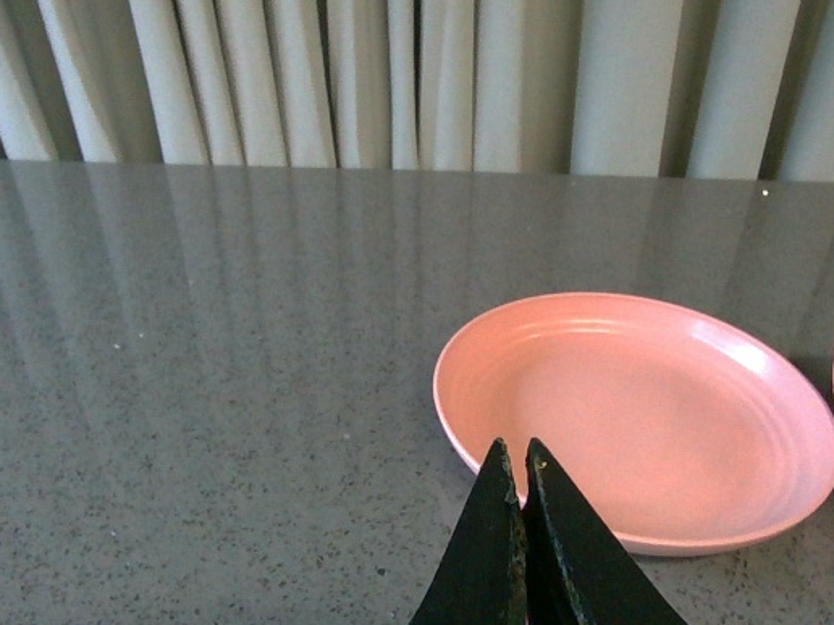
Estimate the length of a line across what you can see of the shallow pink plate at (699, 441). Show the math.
Real size ≈ 19.1 cm
Edge pixels: (458, 333), (820, 504)
Apparent size = √((820 − 458)² + (504 − 333)²) = 400 px
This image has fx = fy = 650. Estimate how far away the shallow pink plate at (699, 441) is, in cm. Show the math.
Depth = focal length × real size / apparent size = 650 × 19.1 / 400 = 31.0 cm
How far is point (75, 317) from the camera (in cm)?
43.1
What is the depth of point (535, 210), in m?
0.615
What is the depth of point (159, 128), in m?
0.701
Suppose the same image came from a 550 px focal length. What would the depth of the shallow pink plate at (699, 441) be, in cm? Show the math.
Depth = focal length × real size / apparent size = 550 × 19.1 / 400 = 26.3 cm
